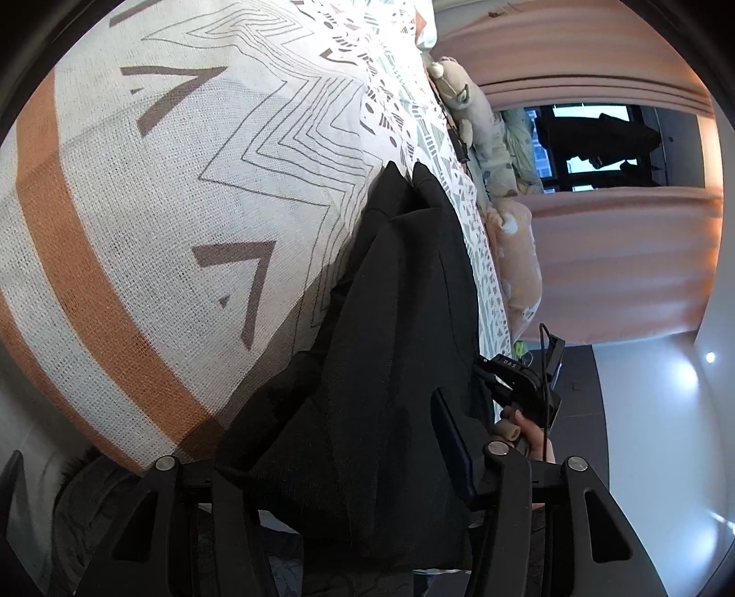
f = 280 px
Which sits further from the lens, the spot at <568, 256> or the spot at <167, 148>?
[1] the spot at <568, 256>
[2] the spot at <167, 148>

[1] the spot at <568, 256>

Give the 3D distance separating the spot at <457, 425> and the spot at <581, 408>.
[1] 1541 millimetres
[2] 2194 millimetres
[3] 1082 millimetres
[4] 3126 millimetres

[2] 2194 millimetres

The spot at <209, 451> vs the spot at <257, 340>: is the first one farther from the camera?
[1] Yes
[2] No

[2] No

